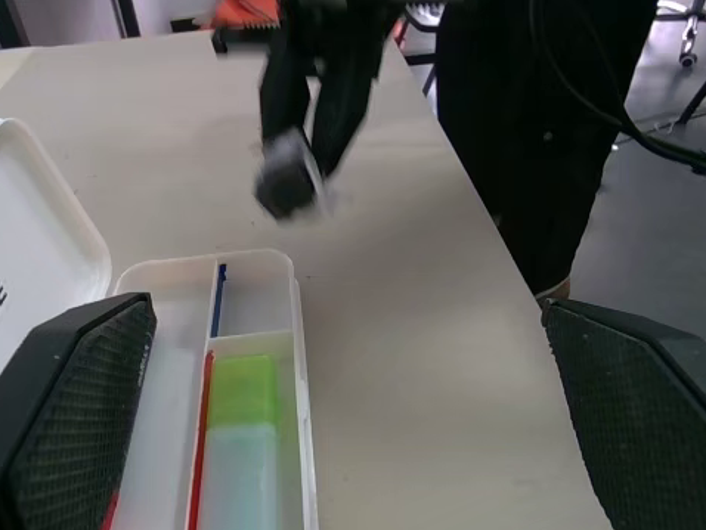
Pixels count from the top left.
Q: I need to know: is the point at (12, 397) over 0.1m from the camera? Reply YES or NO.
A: NO
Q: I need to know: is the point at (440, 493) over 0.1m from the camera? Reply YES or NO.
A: YES
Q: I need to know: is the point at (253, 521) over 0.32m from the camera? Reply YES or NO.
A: NO
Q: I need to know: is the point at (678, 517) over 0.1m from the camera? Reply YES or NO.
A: NO
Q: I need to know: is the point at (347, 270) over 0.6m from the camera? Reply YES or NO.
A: NO
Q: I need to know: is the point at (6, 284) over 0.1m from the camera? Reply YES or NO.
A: YES
